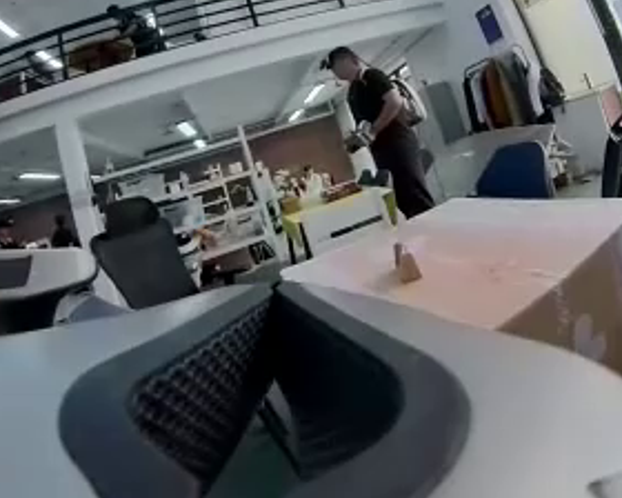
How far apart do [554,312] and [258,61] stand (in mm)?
3858

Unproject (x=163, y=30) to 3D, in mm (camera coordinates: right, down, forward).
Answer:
(-1988, -2777, 3495)

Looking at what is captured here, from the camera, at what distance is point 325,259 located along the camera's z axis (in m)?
1.117

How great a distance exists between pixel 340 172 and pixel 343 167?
126mm

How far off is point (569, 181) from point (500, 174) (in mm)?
2352

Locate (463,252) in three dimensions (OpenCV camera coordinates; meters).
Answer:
(0.356, 0.022, 0.791)

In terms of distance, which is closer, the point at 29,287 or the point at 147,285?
the point at 29,287

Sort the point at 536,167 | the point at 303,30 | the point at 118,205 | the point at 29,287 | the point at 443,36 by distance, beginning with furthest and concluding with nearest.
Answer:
the point at 443,36 → the point at 303,30 → the point at 118,205 → the point at 536,167 → the point at 29,287

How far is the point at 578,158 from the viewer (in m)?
2.976

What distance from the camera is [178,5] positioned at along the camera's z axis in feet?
12.053

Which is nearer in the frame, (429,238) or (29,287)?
(29,287)

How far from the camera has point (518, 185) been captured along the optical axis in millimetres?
1351

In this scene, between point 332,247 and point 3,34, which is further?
point 3,34

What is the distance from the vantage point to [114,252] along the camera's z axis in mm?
1500

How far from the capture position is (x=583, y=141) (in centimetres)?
284.0

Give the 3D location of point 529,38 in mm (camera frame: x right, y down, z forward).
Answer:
(2746, -2258, 3128)

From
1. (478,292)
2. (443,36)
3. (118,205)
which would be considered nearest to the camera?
(478,292)

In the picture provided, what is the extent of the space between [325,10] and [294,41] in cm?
85.7

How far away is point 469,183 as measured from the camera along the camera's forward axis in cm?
353.0

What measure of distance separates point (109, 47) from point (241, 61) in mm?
1930

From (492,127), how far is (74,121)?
498.9cm

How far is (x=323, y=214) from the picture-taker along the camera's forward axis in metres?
1.412

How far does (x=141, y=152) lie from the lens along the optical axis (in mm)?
6695
